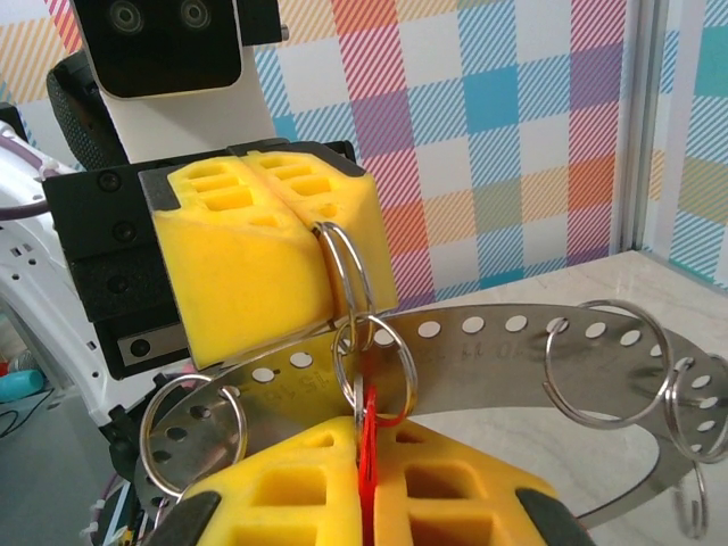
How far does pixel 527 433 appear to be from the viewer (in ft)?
1.595

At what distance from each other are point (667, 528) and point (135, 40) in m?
0.496

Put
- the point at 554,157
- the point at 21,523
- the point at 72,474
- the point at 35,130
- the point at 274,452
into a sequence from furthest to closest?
the point at 554,157, the point at 35,130, the point at 72,474, the point at 21,523, the point at 274,452

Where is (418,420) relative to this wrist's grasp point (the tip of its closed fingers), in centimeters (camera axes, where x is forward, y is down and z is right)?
(44.2, 14.0, 7.0)

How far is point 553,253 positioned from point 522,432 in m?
0.441

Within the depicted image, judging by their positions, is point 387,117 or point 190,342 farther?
point 387,117

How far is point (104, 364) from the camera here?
405 mm

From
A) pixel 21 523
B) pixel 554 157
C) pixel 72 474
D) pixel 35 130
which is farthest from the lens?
pixel 554 157

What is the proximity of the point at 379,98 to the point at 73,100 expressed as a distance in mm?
530

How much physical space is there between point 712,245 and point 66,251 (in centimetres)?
82.6

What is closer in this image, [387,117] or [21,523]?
[21,523]

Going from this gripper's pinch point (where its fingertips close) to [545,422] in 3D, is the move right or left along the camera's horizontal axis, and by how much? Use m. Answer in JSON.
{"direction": "right", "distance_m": 0.207}

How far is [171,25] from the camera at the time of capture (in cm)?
12.3

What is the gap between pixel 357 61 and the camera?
0.633 metres

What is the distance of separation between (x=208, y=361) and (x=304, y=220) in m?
0.036

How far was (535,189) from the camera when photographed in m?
0.767

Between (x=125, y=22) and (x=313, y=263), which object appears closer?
(x=313, y=263)

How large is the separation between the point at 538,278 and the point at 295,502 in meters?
0.760

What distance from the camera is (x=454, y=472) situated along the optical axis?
0.232ft

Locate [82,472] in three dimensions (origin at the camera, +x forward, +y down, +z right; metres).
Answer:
(0.556, 0.249, -0.347)

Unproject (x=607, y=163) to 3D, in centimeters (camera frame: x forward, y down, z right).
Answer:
(77.2, -19.4, 43.4)

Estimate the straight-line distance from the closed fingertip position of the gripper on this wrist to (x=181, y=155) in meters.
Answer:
0.113

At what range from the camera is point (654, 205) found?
2.509 feet

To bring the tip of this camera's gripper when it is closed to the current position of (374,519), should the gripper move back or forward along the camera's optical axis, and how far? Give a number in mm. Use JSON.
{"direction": "back", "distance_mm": 36}

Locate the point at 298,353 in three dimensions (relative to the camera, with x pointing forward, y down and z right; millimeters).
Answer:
(105, 18, -14)

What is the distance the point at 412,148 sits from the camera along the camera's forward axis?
0.699 metres

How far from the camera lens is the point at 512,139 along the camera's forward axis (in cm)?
72.2
